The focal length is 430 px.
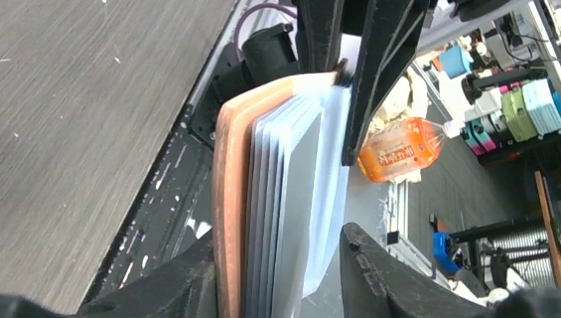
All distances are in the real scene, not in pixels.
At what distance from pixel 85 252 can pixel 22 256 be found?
56 millimetres

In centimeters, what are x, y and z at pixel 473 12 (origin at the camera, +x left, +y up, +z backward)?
(-22.3, 16.9, -49.2)

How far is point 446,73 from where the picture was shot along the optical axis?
146.3 centimetres

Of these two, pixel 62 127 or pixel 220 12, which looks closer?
pixel 62 127

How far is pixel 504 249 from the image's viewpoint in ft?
11.960

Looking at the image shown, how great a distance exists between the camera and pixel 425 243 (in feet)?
10.283

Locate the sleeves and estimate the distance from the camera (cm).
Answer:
[291, 188], 10.7 cm

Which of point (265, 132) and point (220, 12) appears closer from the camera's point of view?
point (265, 132)

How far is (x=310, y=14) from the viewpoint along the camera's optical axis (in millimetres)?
167

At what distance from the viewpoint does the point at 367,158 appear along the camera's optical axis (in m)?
0.871

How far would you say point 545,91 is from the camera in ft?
13.877

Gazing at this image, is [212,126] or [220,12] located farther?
[220,12]

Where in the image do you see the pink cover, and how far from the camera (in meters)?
[229, 230], 0.099 meters

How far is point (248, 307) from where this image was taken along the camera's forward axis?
107 mm

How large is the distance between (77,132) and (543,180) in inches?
122.06

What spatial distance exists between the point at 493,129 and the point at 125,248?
4.750 m

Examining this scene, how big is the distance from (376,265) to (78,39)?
49.1 centimetres

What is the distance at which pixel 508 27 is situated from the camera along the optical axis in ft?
3.092

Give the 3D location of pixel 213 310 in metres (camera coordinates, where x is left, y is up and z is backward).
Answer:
(0.015, -0.035, -0.099)
